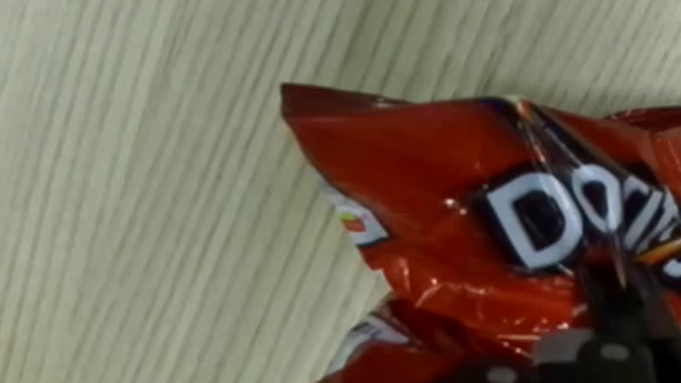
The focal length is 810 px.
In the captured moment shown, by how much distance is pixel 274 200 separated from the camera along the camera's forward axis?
23.7 cm

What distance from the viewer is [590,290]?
0.149 m

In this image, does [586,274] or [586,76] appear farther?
[586,76]

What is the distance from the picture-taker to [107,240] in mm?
243

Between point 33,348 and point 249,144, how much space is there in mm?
87

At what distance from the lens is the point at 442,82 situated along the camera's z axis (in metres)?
0.228

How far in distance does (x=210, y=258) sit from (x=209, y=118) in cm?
4.0

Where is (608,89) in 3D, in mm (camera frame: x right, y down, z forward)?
(76, -29, 224)

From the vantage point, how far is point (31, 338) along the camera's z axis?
0.250 meters

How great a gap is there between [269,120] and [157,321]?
0.223 feet

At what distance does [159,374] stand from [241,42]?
0.100 meters

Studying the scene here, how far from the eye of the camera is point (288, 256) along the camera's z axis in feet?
0.787

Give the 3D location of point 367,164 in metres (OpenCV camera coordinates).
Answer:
(0.006, -0.005, 0.171)

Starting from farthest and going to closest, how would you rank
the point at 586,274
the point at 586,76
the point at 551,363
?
the point at 586,76
the point at 586,274
the point at 551,363

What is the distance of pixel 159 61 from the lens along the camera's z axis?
0.234 metres

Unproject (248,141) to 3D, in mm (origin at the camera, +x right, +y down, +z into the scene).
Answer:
(-25, -14, 235)

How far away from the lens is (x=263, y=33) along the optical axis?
230 mm

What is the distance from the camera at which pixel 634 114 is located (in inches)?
8.32

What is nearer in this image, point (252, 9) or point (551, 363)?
point (551, 363)

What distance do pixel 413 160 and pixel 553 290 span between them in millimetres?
40

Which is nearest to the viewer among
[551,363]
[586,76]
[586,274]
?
[551,363]

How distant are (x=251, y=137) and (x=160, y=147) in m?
0.025

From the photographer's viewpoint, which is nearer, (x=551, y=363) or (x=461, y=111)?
(x=551, y=363)
